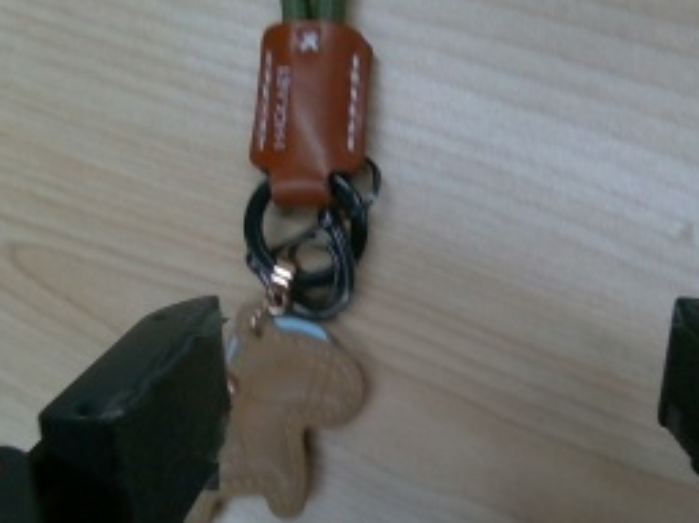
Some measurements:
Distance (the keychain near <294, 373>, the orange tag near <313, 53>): 7.0cm
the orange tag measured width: 2.3cm
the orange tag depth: 12.7cm
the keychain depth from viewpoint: 13.5cm
